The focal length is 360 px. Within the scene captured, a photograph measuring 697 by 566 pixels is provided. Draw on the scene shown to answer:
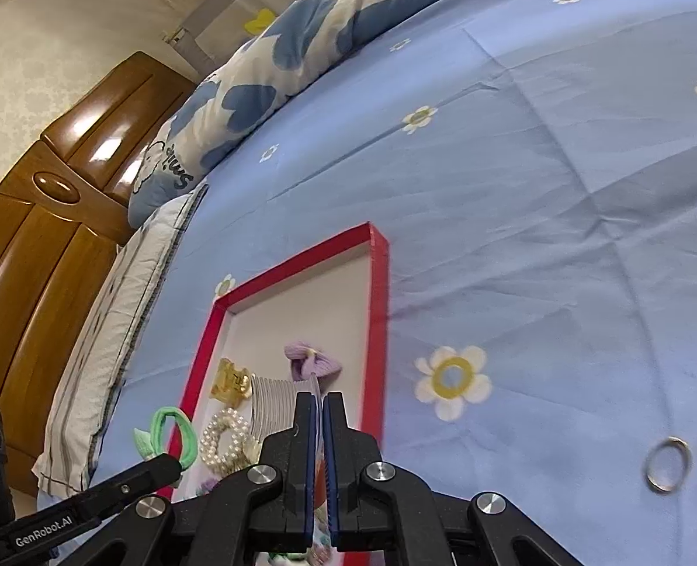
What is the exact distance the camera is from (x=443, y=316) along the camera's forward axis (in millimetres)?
226

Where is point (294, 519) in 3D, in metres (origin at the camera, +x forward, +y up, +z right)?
(0.065, -0.051, -0.011)

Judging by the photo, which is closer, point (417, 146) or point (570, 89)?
point (570, 89)

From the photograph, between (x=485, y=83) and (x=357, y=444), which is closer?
(x=357, y=444)

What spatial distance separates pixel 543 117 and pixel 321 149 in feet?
1.050

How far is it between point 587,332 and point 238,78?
88.0 centimetres

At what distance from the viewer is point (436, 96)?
0.380 metres

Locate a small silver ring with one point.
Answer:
(668, 462)

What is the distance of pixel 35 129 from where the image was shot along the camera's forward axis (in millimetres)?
861

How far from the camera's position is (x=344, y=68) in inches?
26.29

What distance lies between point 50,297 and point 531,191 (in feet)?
3.673

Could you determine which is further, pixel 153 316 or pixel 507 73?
pixel 153 316

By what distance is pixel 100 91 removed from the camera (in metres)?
1.056

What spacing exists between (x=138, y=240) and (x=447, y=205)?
753mm

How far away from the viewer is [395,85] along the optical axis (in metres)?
0.466

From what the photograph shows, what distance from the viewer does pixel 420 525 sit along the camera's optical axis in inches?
2.31

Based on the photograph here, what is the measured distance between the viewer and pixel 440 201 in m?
0.286

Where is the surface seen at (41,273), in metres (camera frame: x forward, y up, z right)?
(0.760, 0.047, -0.882)
